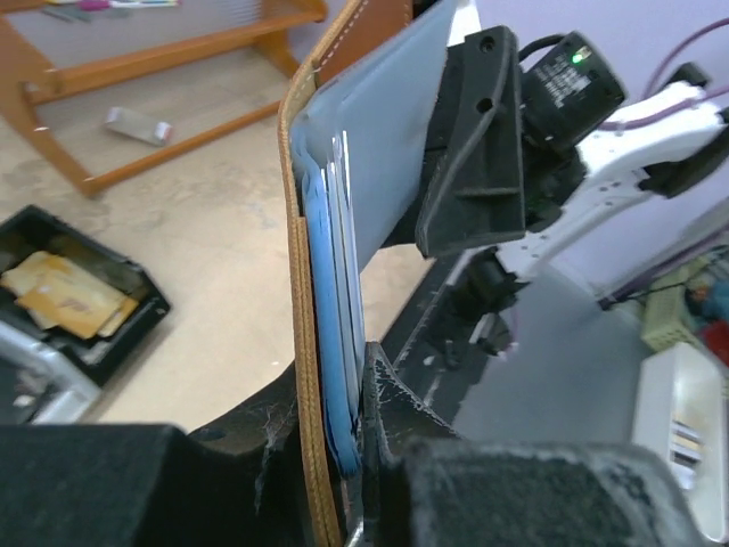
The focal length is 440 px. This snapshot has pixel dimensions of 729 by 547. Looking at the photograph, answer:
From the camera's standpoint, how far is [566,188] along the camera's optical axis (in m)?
0.352

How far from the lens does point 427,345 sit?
0.684 metres

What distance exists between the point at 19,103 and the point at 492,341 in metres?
0.733

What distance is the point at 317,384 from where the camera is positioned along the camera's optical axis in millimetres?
79

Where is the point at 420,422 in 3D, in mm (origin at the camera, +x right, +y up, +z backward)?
(9, -27, -81)

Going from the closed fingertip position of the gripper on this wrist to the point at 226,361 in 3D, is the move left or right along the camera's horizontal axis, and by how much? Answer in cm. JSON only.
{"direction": "left", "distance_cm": 17.2}

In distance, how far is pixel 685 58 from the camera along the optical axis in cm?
62.4

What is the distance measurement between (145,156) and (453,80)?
1.914 ft

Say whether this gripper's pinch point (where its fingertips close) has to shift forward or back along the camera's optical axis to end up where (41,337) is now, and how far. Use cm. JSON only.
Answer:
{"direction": "forward", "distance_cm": 26.8}

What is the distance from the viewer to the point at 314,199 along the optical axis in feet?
0.280

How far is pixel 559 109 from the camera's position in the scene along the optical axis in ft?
0.899

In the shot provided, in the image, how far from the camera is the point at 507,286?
62.1cm

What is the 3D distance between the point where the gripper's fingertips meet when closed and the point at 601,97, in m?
0.233

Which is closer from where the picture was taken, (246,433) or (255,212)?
(246,433)

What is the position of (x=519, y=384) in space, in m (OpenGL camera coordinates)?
(0.241, -0.173, -0.712)

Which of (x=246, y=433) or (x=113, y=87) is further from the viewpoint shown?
(x=113, y=87)

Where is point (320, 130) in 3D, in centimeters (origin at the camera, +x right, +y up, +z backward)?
(-1.1, 3.1, -9.4)

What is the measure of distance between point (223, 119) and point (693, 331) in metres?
0.962

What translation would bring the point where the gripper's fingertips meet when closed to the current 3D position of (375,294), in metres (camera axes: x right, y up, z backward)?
(0.016, -0.002, -0.553)

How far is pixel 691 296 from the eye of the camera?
0.924m

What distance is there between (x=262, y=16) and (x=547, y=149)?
657 mm

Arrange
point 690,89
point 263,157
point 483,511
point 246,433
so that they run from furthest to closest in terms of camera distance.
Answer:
point 263,157 → point 690,89 → point 246,433 → point 483,511

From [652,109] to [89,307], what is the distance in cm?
61.9

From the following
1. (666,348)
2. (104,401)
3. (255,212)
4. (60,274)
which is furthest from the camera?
(666,348)

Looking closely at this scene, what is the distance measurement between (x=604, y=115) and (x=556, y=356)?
588 mm

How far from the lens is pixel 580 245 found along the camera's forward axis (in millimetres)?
890

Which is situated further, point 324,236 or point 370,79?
point 370,79
